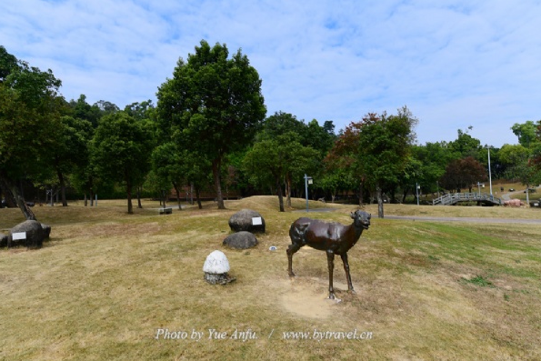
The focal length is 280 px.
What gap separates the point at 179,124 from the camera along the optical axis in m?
25.2

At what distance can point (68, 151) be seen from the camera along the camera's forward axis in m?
32.7

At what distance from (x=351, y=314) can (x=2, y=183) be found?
2776cm

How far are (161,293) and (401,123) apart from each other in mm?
22989

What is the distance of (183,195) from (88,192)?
22.6 meters

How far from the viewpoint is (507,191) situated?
75.2 m

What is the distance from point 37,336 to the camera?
6568mm

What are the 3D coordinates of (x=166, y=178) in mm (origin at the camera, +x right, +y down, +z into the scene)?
(-12734, -232, 34636)

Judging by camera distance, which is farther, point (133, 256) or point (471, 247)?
point (471, 247)

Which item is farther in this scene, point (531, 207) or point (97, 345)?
point (531, 207)

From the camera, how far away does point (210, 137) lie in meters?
25.1

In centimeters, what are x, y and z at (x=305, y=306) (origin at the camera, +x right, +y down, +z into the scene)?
(102, 371, 829)

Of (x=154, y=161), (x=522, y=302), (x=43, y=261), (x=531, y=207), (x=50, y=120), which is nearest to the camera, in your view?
(x=522, y=302)

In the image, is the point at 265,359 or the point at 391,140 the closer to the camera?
the point at 265,359

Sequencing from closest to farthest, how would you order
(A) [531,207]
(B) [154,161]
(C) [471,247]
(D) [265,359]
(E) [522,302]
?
(D) [265,359] → (E) [522,302] → (C) [471,247] → (B) [154,161] → (A) [531,207]

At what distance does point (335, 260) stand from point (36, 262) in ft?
43.1

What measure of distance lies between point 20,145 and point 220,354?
2236 centimetres

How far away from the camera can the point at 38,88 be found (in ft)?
67.9

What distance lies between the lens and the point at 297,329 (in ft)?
22.8

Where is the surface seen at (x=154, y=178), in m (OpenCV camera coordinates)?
(-14.81, -0.24, 35.88)

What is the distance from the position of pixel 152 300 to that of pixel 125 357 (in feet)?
9.17

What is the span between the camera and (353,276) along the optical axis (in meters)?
11.0

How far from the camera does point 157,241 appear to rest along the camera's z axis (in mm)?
15353
